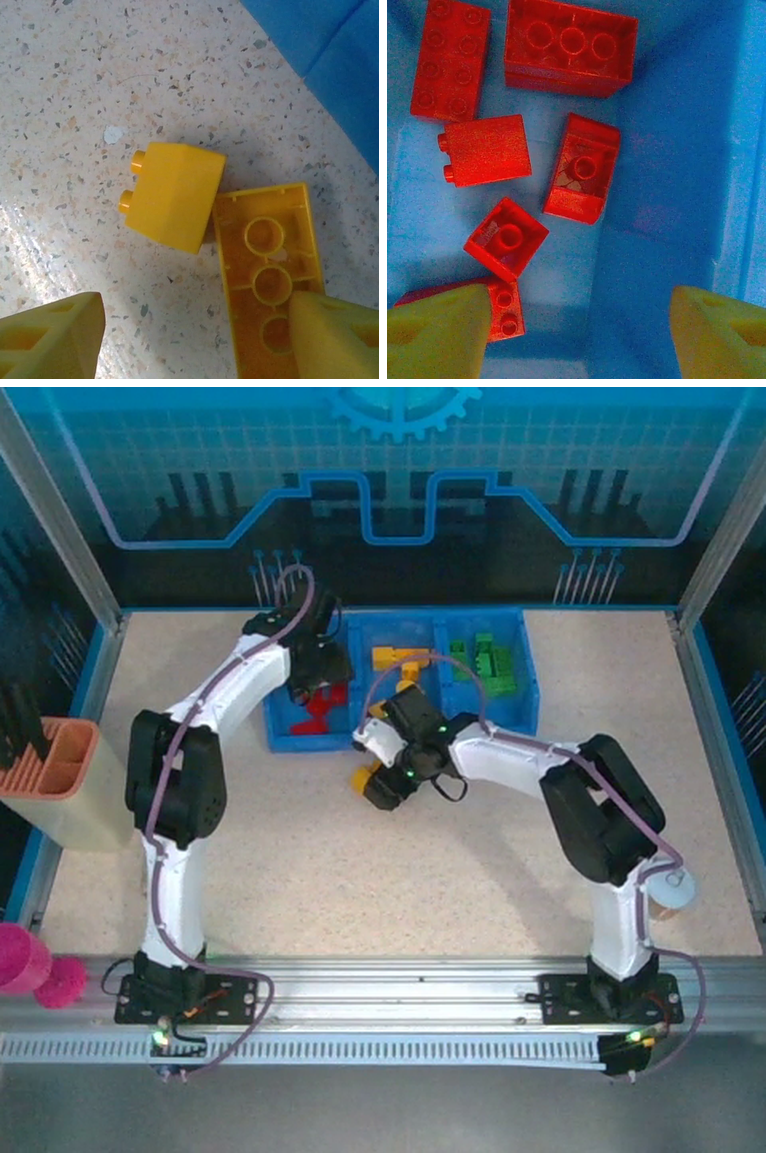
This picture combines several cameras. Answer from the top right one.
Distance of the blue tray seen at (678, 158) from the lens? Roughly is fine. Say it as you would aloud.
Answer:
Twelve centimetres
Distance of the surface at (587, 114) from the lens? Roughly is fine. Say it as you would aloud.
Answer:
Twenty centimetres
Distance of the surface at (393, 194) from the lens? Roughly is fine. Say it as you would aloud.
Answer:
Seventeen centimetres
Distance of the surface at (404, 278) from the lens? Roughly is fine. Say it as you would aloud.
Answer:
Seventeen centimetres
